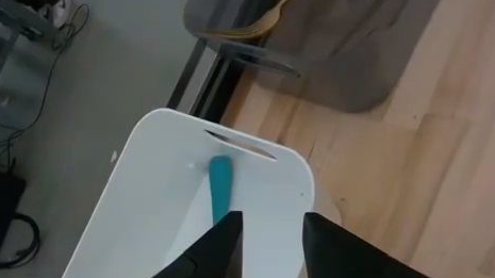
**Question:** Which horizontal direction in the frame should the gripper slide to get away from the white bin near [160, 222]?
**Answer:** right

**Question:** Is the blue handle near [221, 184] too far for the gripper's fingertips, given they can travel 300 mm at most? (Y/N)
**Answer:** N

